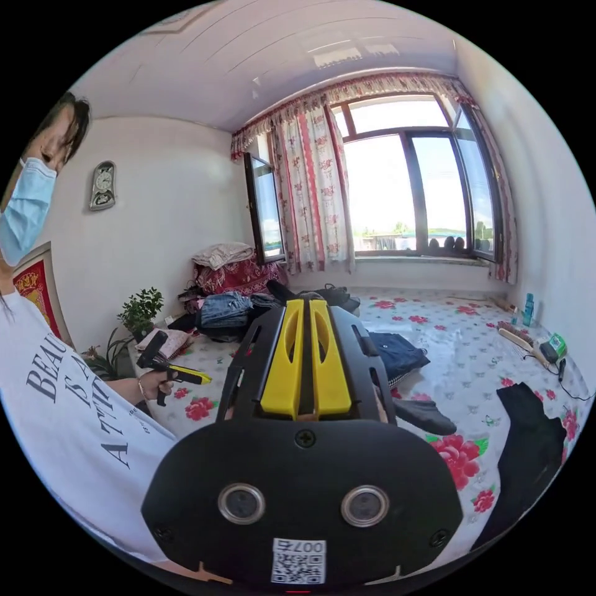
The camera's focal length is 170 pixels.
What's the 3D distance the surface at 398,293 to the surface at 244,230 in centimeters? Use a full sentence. A string stretched from the surface at 398,293 to the surface at 244,230 would measure 240 centimeters.
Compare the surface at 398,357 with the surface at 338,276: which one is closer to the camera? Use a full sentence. Comparing the surface at 398,357 and the surface at 338,276, the smaller distance from the camera belongs to the surface at 398,357.
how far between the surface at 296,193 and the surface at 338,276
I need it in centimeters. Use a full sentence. The distance from the surface at 296,193 to the surface at 338,276 is 125 centimeters.
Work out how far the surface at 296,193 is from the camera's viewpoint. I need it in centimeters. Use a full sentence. The surface at 296,193 appears at a camera distance of 203 centimeters.
